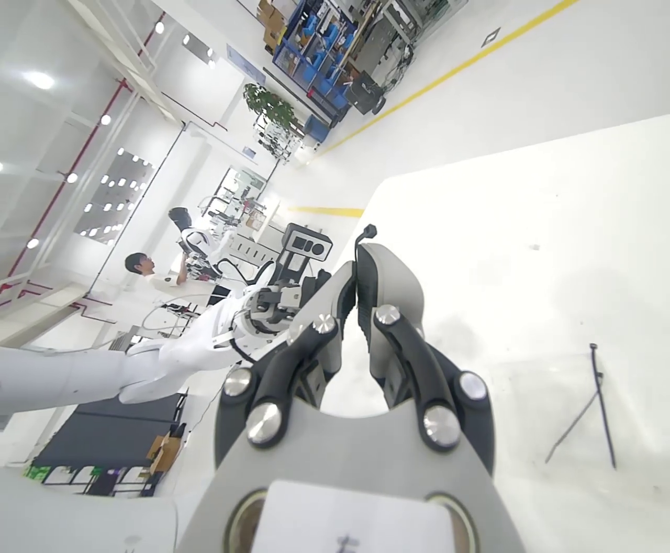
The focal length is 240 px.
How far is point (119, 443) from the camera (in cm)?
337.0
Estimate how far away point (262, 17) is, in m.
3.600
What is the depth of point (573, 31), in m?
1.250
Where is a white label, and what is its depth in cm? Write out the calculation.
Pixel: (303, 517)
Edges: (261, 516), (449, 516)
Size in the image = 449 - 261 = 188 px
True size ~ 3.6 cm
Depth = focal length * true size / size in the image = 240 * 3.6 / 188 = 4.6 cm
